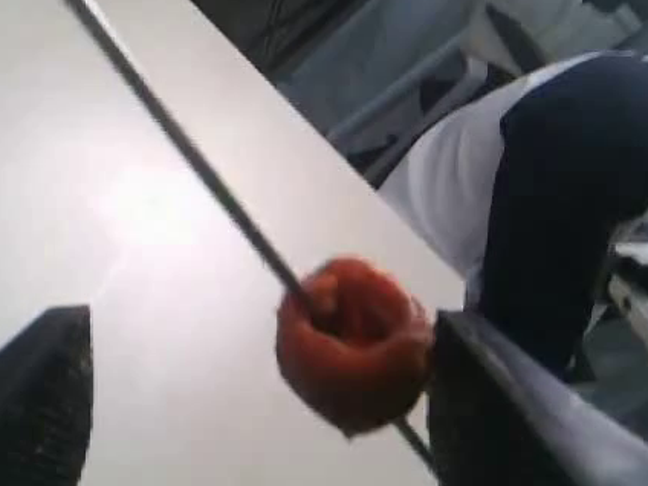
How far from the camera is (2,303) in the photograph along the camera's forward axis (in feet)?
1.310

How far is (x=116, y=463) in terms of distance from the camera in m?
0.405

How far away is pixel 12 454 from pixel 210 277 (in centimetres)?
45.4

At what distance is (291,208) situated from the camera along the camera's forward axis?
670 mm

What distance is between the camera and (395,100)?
6.361 ft

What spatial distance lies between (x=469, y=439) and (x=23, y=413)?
0.058 metres

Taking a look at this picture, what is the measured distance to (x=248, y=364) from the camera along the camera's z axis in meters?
0.521

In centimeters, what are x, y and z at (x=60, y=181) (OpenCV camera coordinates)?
(-17.1, -4.0, 47.6)

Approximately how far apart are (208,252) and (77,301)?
13.1 centimetres

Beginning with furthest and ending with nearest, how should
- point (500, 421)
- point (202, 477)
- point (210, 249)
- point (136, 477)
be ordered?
point (210, 249) > point (202, 477) > point (136, 477) > point (500, 421)

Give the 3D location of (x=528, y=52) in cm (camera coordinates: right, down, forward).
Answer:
(48.8, -45.7, 181.8)

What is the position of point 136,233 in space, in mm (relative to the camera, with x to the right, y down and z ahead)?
(-127, -6, 505)

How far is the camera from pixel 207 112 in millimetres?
649

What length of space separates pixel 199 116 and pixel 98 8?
0.410ft

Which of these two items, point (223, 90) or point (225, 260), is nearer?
point (225, 260)

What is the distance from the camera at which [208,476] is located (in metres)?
0.447

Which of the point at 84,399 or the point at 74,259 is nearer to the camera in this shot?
the point at 84,399

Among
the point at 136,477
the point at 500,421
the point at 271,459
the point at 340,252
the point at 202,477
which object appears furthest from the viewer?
the point at 340,252

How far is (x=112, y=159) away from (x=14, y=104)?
3.04 inches

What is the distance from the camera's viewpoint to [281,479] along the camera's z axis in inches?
19.28

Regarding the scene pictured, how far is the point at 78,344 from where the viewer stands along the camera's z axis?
0.357 ft

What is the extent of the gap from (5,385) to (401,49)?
217.9 cm

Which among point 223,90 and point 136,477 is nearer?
point 136,477
